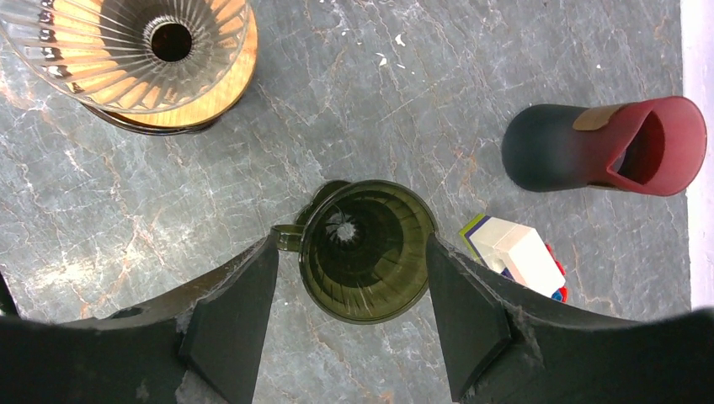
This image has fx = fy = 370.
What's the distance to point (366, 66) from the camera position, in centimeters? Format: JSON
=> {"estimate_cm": 32.4}
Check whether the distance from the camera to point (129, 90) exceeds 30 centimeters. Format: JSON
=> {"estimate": false}
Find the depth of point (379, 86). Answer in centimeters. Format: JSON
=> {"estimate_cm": 32.9}
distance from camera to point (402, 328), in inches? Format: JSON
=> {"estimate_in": 14.5}
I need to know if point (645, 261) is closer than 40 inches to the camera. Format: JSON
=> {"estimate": true}
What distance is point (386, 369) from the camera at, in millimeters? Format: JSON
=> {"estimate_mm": 369}
